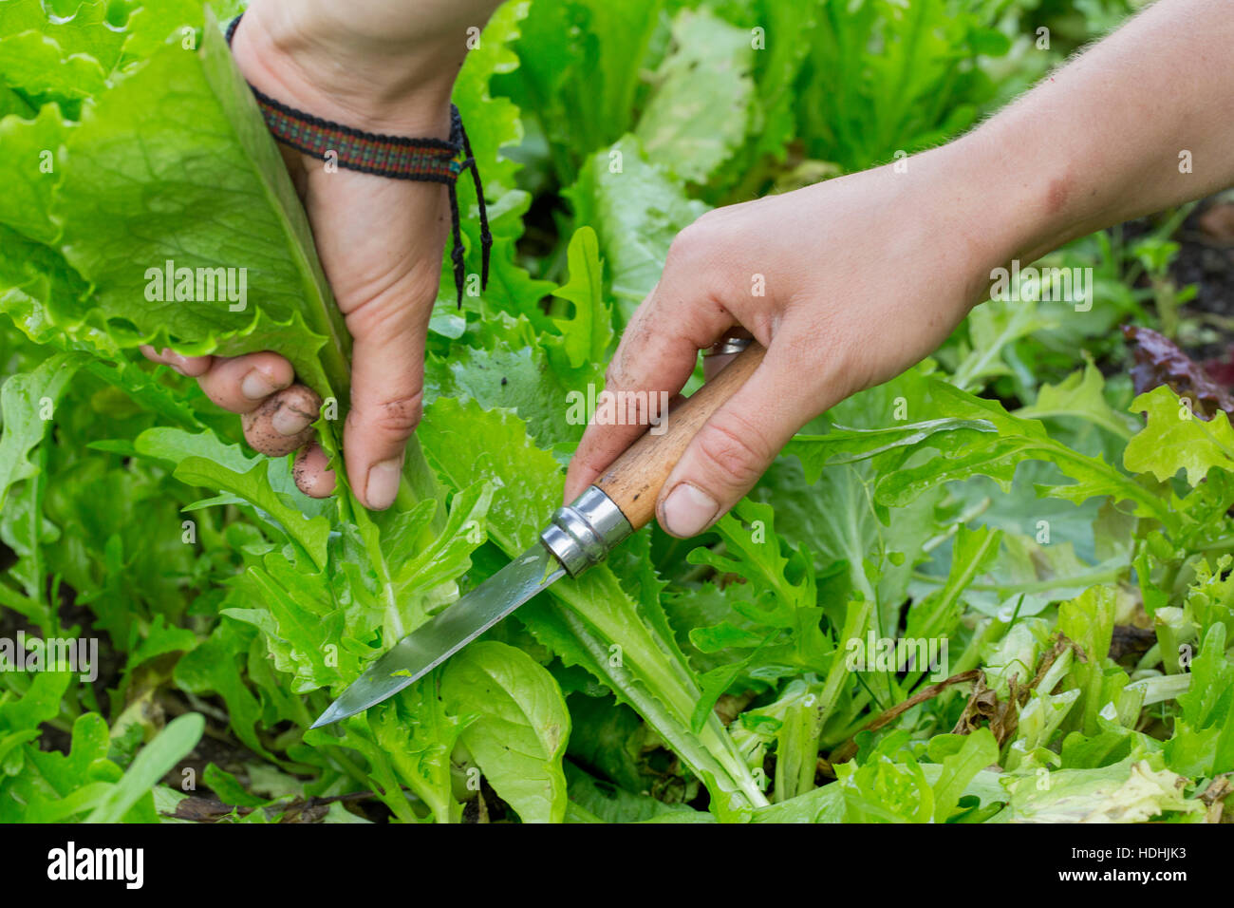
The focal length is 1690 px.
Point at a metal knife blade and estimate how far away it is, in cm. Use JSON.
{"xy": [448, 633], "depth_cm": 45.6}
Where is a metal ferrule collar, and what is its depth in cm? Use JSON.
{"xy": [585, 531], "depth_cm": 45.2}
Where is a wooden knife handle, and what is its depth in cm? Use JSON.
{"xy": [671, 443], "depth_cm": 45.7}
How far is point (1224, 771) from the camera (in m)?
0.460
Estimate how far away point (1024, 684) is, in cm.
48.4
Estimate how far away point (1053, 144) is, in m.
0.457
